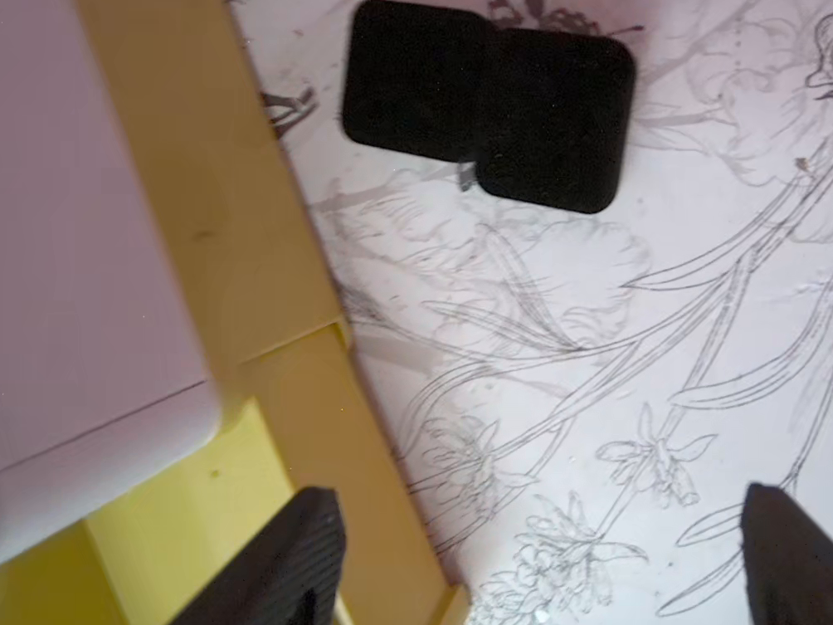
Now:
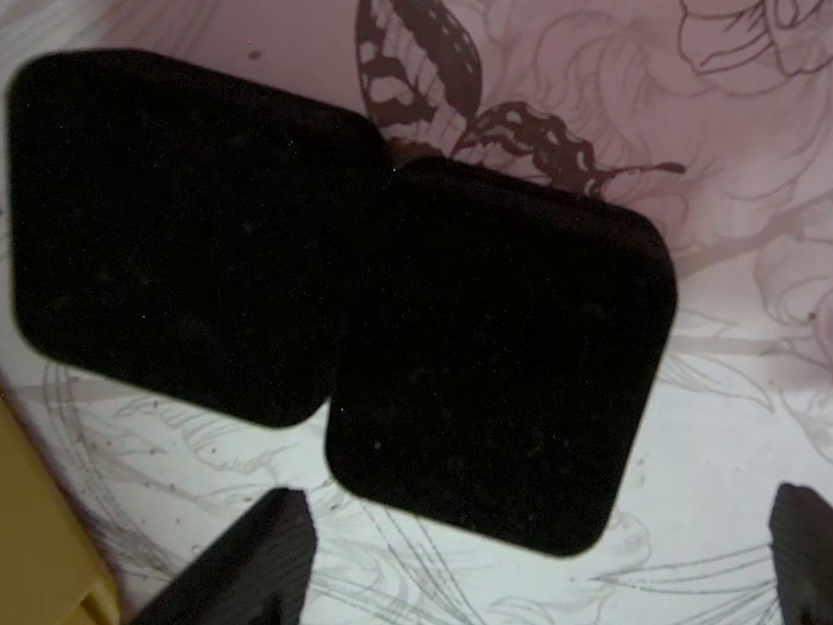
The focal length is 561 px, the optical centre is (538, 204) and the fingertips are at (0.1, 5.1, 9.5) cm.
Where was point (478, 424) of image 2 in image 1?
[544, 134]
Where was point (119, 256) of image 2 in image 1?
[388, 77]
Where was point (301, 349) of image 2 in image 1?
[464, 111]
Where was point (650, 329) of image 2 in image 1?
[622, 71]
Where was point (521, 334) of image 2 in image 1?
[562, 84]
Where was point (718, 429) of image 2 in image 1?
[680, 171]
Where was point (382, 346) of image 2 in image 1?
[501, 102]
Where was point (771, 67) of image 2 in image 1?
out of view
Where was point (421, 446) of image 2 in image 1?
[518, 151]
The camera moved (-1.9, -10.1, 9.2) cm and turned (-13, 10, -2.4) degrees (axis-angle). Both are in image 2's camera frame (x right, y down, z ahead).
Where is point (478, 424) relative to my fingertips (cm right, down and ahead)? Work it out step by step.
Match in image 1: (544, 134)
Lens distortion: small
Without the rotation = (544, 134) rotated by (13, -10, 2.4) degrees = (448, -5)
Shift in y = -5 − 424 = -429 px
Pixels from centre = -5 − 204 = -209 px
Depth = (focal length × move down − pixels from centre × move ahead) ÷ shift = (561 × (-10.1) − (-209) × 9.2) ÷ (-429) = (-5666.1 − (-1922.8)) ÷ (-429) = -3743.3 ÷ (-429) = 8.7 cm
Right of the camera ≈ -0.9 cm
Down from the camera ≈ 3.2 cm
From the fingertips = (right, down, depth) − fingertips = (-0.9, 3.2, 8.7) − (0.1, 5.1, 9.5) = (-1.0, -1.9, -0.8) cm
Would closing now pinch that exact spot? no
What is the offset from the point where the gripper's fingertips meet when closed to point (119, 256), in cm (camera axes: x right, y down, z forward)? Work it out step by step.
Match in image 1: (388, 77)
Lens distortion: small
Without the rotation = (388, 77) rotated by (13, -10, 2.4) degrees = (267, -91)
Shift in y = -91 − 256 = -347 px
Pixels from centre = -91 − 204 = -295 px
Depth = (focal length × move down − pixels from centre × move ahead) ÷ shift = (561 × (-10.1) − (-295) × 9.2) ÷ (-347) = (-5666.1 − (-2714)) ÷ (-347) = -2952.1 ÷ (-347) = 8.5 cm
Right of the camera = (x − centre x) × depth ÷ focal length = (119 − 538) × 8.5 ÷ 561 = -6.3 cm
Down from the camera = (y − centre y) × depth ÷ focal length = (256 − 204) × 8.5 ÷ 561 = 0.8 cm
From the fingertips = (right, down, depth) − fingertips = (-6.3, 0.8, 8.5) − (0.1, 5.1, 9.5) = (-6.4, -4.3, -1.0) cm
Would closing now pinch that exact spot? no
